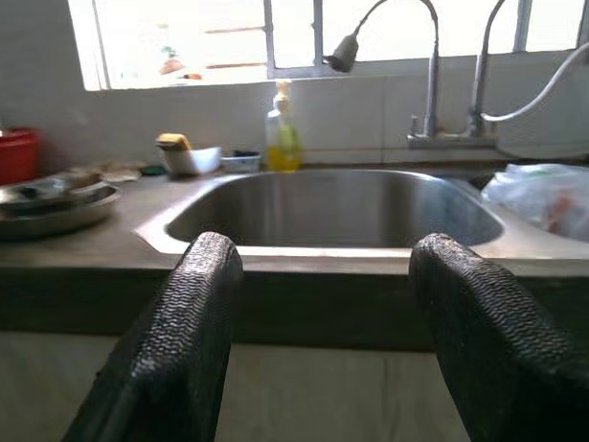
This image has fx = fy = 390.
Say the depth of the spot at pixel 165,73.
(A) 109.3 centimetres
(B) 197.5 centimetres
A
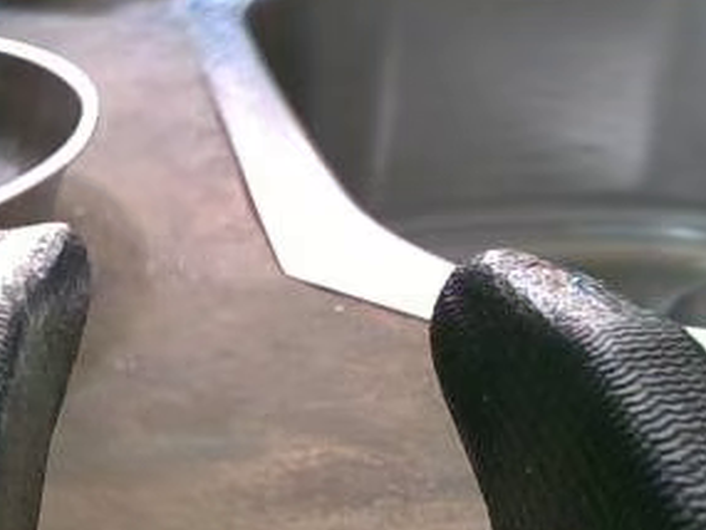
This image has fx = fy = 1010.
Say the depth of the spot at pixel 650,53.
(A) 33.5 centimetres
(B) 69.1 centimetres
B
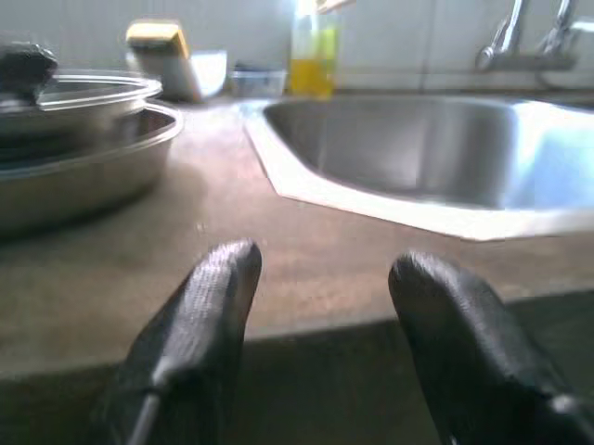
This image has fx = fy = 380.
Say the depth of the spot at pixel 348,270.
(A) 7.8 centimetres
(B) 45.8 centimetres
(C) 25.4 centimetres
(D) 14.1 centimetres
D
